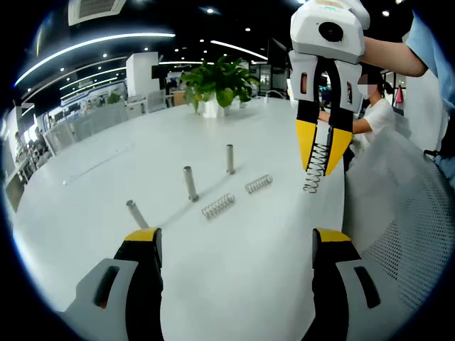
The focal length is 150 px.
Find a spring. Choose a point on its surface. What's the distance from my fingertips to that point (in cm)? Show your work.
Where the fingertips would meet: pixel (237, 236), depth: about 11.6 cm
Spring: pixel (210, 211), depth: about 20.8 cm
Forward = object depth - fingertip depth = 20.8 - 11.6 = 9.2 cm
Right of the fingertips: about -3.6 cm
Down from the fingertips: about 0.6 cm
Total distance = sqrt(forward^2 + right^2 + down^2) = sqrt(9.2^2 + (-3.6)^2 + 0.6^2) = 9.9 cm
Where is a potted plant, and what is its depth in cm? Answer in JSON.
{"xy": [214, 84], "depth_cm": 54.9}
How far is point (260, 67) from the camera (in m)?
5.067
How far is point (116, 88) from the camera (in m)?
3.849
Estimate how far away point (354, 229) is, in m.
0.162
